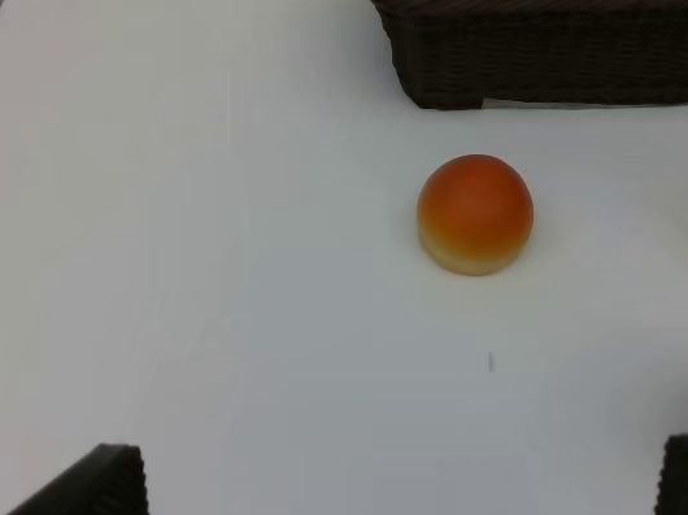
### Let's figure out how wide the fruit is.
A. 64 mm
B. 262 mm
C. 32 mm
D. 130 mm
A

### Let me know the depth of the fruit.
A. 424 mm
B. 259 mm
A

